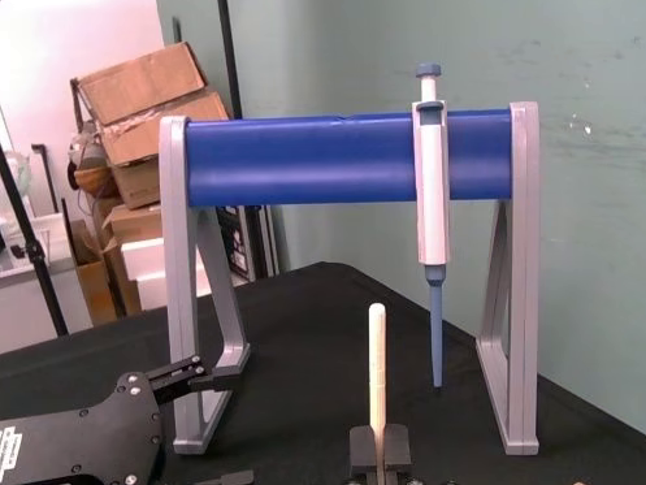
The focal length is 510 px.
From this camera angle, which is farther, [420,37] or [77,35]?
[77,35]

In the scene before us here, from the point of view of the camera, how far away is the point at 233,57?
1003 millimetres

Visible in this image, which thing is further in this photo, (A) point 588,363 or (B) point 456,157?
(A) point 588,363

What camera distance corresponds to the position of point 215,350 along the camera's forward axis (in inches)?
23.98

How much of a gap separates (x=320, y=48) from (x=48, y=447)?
1.11 metres

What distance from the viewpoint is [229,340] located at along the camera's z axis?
0.56 m

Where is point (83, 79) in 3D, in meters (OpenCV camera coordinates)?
(-0.706, -0.481, 1.555)

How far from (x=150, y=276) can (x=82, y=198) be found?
0.94m

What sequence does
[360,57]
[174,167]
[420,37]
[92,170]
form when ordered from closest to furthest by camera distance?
[174,167]
[420,37]
[360,57]
[92,170]

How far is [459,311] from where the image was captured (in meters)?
1.01

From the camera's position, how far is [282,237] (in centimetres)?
175.8

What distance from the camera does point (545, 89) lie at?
2.390 ft

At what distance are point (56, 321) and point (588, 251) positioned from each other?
997mm

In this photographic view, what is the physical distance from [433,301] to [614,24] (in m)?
0.48

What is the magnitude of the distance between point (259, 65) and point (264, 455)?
1.32 meters

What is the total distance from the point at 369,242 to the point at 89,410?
99.4 cm

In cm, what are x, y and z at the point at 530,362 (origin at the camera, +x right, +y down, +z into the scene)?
(16.5, 9.5, 39.5)

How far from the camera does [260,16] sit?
1461 millimetres

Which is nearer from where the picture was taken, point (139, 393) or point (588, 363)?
point (139, 393)

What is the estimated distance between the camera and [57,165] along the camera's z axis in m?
2.30

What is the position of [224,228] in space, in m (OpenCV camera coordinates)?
(-0.337, -0.048, 1.783)

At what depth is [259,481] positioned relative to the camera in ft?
1.33

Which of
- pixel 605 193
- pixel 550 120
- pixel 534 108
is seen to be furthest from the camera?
pixel 550 120
